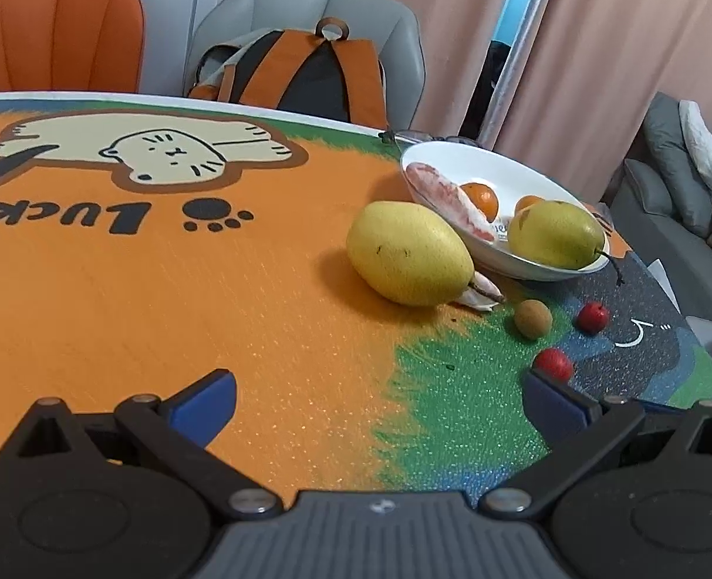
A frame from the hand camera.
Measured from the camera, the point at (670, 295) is 54 in away.
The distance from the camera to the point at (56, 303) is 8 in.
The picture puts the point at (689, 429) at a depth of 3 in.
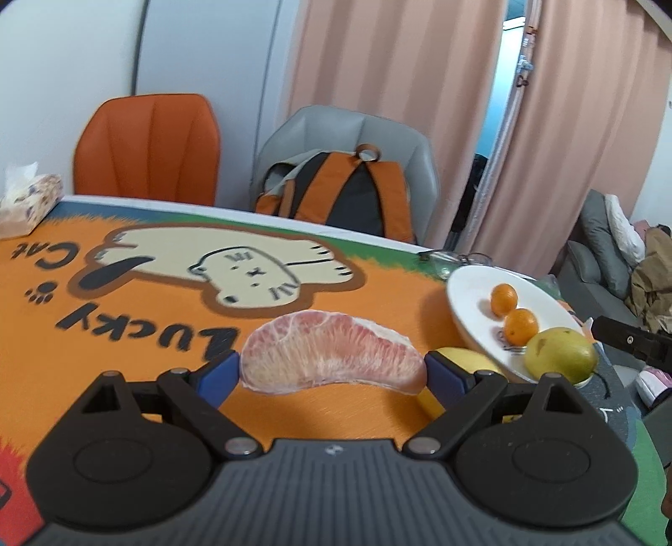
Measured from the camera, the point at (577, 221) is 63 in away.
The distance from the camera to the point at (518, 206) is 58 in.
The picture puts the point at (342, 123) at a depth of 31 in.
